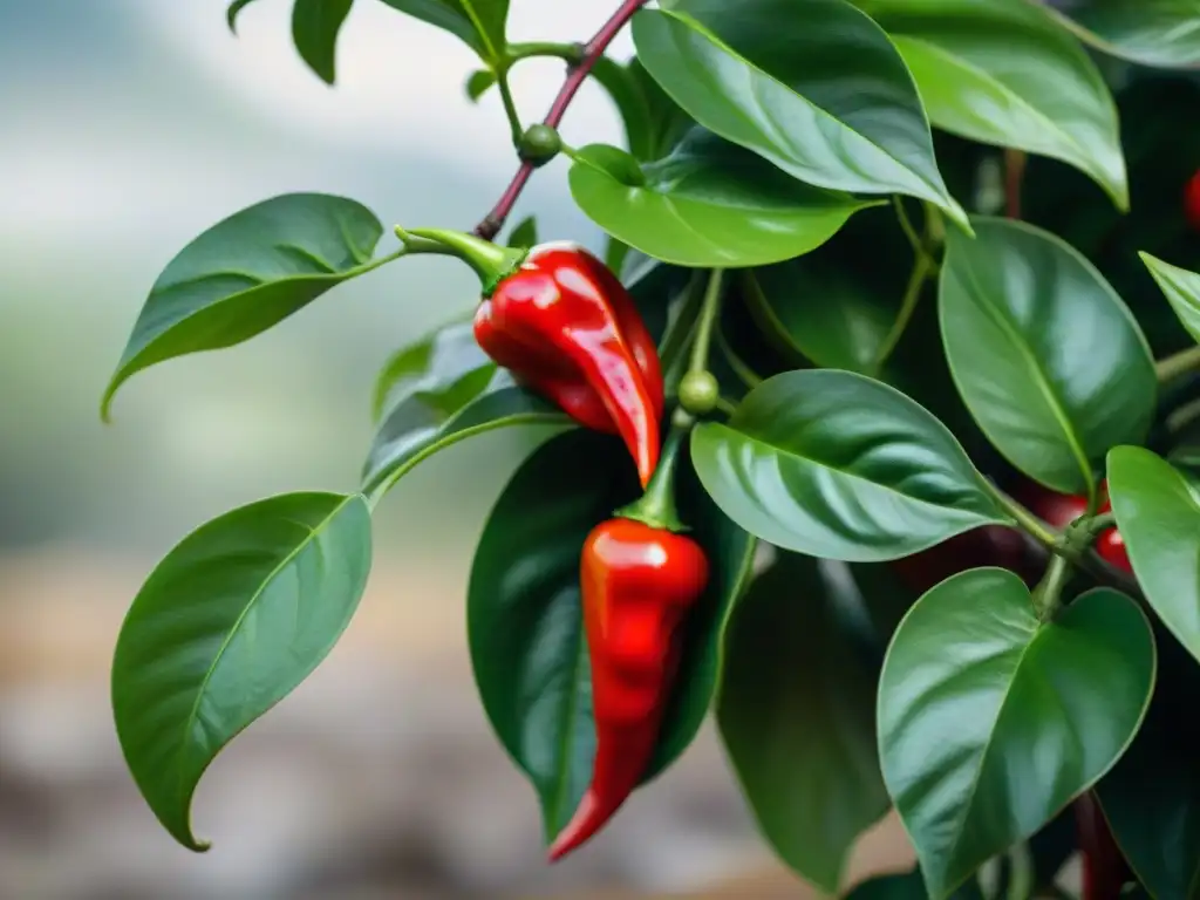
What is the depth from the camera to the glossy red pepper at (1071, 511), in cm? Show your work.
Edge pixels: (1017, 489), (1132, 568)
Physical size across the view ~ 3.0 cm
Size in the image = sqrt((1132 - 1017)**2 + (568 - 489)**2) = 140 px
Focal length ~ 3210 px
Depth = focal length * physical size / size in the image = 3210 * 3.0 / 140 = 68.8 cm
